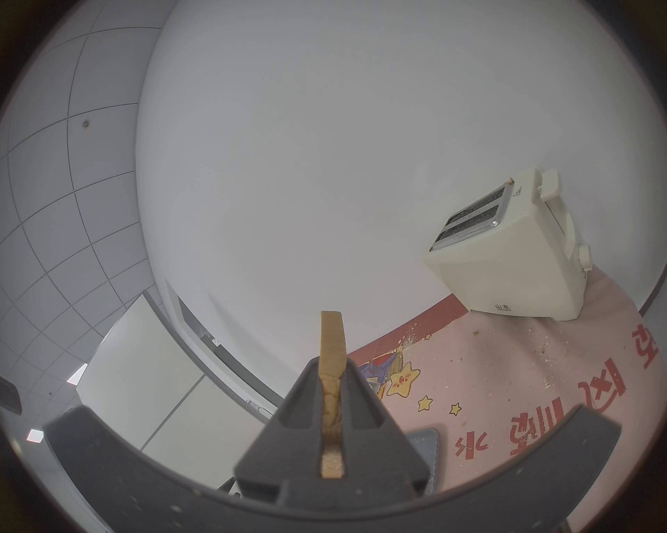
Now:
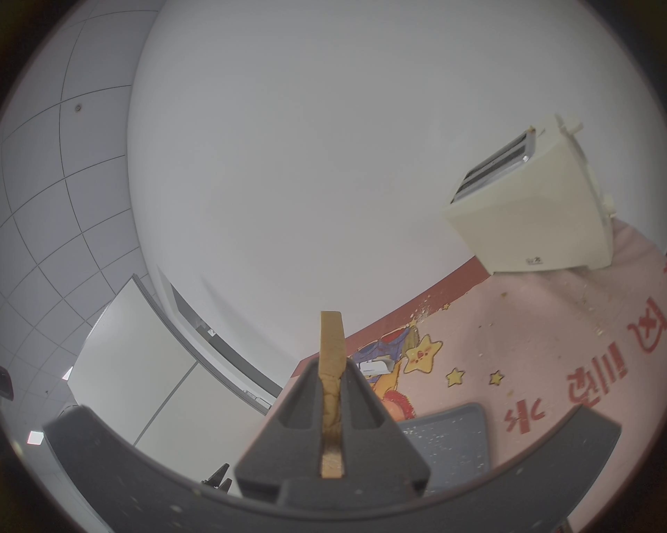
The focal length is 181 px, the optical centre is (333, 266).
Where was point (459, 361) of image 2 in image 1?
[430, 389]
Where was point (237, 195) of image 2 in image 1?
[241, 225]
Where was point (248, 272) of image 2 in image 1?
[252, 293]
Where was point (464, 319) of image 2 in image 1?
[440, 352]
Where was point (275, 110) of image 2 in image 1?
[274, 151]
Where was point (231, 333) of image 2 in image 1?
[236, 346]
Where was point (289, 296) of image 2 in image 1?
[291, 317]
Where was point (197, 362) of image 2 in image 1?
[204, 375]
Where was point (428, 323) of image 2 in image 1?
[411, 351]
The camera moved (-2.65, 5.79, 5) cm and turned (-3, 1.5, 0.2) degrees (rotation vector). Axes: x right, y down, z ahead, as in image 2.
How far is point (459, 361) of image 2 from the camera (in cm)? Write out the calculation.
In image 1: (430, 389)
Lens distortion: too large to triangulate
Depth ≈ 21.5 cm
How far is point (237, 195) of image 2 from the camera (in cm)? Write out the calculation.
In image 1: (241, 225)
Lens distortion: too large to triangulate
Depth ≈ 54.0 cm
